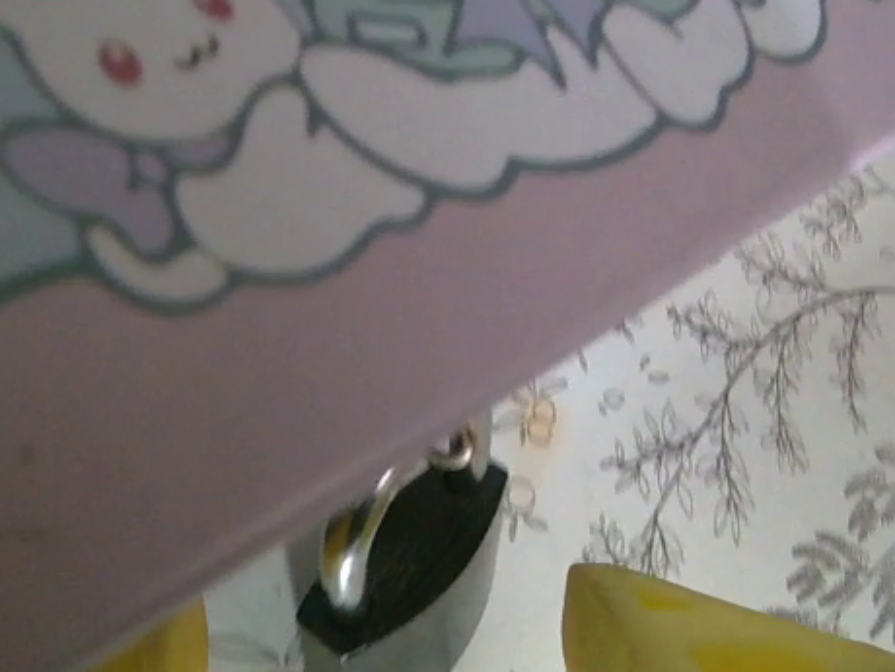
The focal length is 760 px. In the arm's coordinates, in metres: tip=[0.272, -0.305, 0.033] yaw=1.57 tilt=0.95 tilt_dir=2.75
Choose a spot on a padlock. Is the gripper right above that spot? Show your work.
Padlock: at (399, 591)
Spot straight below the gripper: (385, 608)
Gap right in the image: about 0.001 m
Gap up in the image: about 0.002 m
Image right, in the arm's axes = (cos(yaw), sin(yaw)) = (cos(1.57), sin(1.57)) = (0.001, 1.000)
Image up, in the arm's axes = (-sin(yaw), cos(yaw)) = (-1.000, 0.001)
Move = gap right * image right + gap up * image up = 0.001 * (0.001, 1.000) + 0.002 * (-1.000, 0.001) = (-0.002, 0.001) m
New position = tip + move = (0.272, -0.305) + (-0.002, 0.001) = (0.270, -0.304) m
Distance to move = sqrt((-0.002)^2 + 0.001^2) = 0.002 m
Lined up (within 0.02 m)? 0.002 < 0.02, so yes
